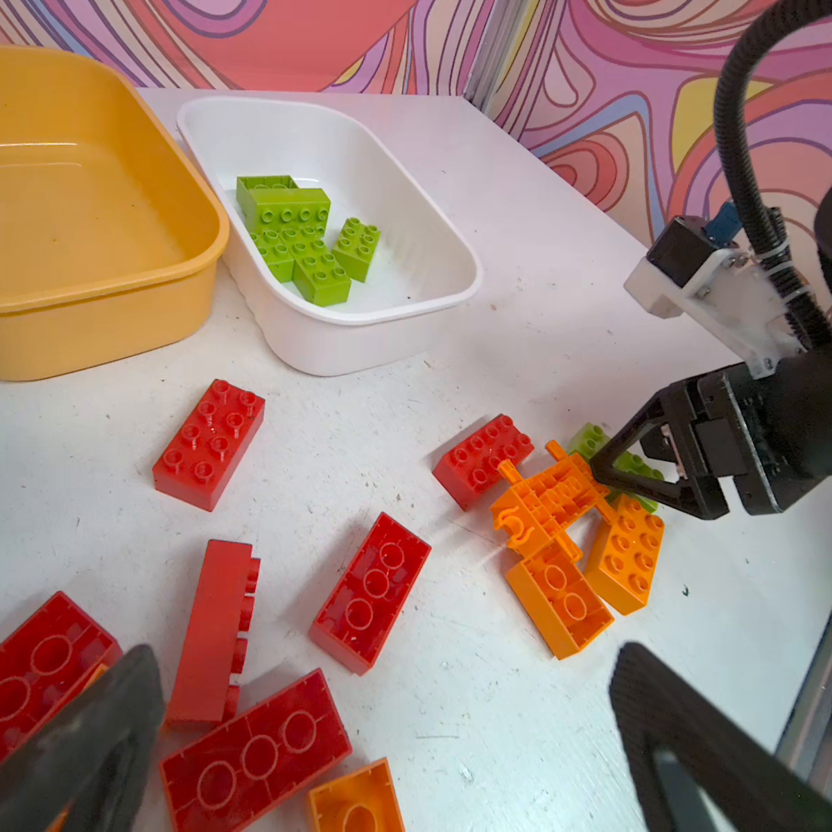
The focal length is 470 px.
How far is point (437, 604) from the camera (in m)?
0.25
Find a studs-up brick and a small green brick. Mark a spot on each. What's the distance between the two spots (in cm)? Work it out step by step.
Studs-up brick: pixel (195, 466), depth ≈ 23.1 cm
Small green brick: pixel (356, 244), depth ≈ 38.2 cm
Offset across the image ≈ 16.8 cm
Depth offset = 38.2 - 23.1 = 15.1 cm
Distance = sqrt(offset across the image^2 + depth offset^2) = sqrt(16.8^2 + 15.1^2) = 22.6 cm
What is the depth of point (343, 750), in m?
0.18
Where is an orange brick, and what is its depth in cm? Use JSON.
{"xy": [351, 804], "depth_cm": 17.4}
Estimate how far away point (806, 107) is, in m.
0.50
